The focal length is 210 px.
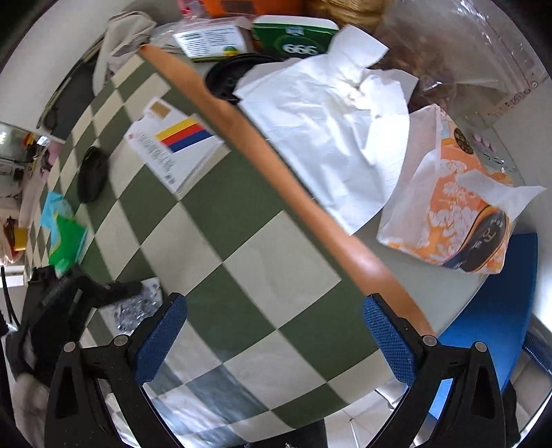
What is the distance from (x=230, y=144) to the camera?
19.2 cm

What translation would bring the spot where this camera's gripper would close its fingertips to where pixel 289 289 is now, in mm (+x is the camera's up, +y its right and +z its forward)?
(-12, 10, 51)

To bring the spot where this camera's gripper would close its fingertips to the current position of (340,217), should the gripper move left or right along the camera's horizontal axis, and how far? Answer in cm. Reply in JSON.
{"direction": "right", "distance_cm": 4.6}

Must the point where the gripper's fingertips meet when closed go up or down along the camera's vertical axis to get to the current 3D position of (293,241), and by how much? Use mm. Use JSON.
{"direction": "up", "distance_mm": 30}

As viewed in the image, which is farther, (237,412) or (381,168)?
(237,412)

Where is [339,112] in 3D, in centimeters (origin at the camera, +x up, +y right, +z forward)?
(8.7, 4.6, 13.1)

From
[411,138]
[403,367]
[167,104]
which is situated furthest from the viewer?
[167,104]

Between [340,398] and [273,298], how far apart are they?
13.6cm

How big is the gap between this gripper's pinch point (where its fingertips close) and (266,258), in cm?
5.8

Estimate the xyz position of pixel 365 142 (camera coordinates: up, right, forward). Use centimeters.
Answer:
(6.5, 6.3, 13.2)

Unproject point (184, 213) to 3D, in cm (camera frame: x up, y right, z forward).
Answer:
(2.0, -9.0, 19.7)

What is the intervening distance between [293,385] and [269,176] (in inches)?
8.04

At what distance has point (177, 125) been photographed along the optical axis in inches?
7.99

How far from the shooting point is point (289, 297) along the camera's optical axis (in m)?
0.180

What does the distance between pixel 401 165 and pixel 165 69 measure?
0.326 meters

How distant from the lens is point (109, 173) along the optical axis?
22.0 centimetres

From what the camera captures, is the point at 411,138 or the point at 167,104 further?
the point at 167,104

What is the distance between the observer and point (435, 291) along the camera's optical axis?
0.160 m

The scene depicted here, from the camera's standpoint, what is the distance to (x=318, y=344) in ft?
0.572

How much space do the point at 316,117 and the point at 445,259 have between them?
13.8 cm

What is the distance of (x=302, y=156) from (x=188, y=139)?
0.428ft

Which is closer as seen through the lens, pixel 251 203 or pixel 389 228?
pixel 389 228

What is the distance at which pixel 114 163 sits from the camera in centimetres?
21.9

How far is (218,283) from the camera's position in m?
0.189

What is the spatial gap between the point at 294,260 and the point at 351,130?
114 millimetres

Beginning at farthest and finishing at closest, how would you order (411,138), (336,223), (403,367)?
1. (336,223)
2. (411,138)
3. (403,367)

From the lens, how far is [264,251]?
0.606 ft
